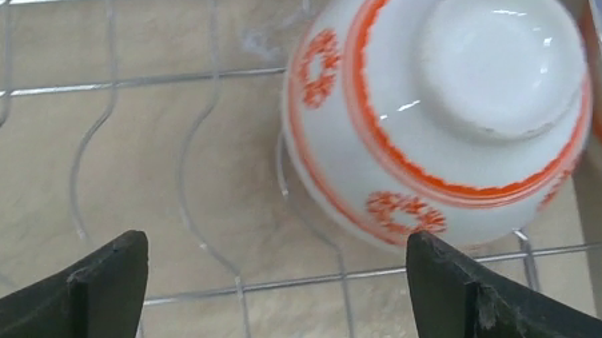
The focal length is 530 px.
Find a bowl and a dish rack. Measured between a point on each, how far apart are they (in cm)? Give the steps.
Bowl: pixel (437, 103), depth ≈ 14.6 cm
Dish rack: pixel (48, 100), depth ≈ 24.0 cm
Difference in the image plane ≈ 15.1 cm
Depth difference = 24.0 - 14.6 = 9.4 cm
Total distance = √(difference in the image plane² + depth difference²) = √(15.1² + 9.4²) = 17.8 cm
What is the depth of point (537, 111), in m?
0.15
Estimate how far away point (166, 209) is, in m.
0.24
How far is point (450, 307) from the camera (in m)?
0.11
